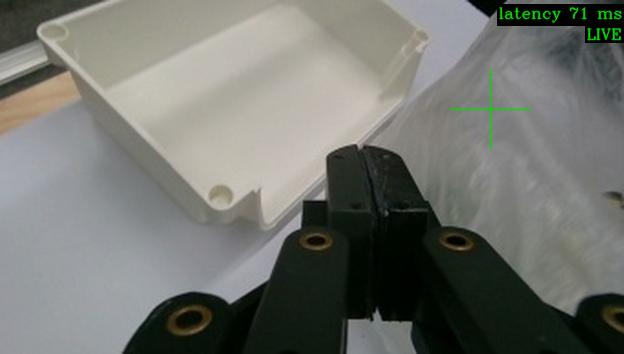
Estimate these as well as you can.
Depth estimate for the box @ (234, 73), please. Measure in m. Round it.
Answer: approximately 0.41 meters
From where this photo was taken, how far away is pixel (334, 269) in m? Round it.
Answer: approximately 0.07 meters
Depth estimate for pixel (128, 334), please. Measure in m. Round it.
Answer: approximately 0.28 meters
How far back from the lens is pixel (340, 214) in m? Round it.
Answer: approximately 0.08 meters
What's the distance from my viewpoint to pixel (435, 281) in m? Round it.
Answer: approximately 0.07 meters
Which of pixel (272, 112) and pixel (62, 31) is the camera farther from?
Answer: pixel (272, 112)
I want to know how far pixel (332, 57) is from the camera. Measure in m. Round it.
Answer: approximately 0.46 meters
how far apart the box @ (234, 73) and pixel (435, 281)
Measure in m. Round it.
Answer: approximately 0.38 meters
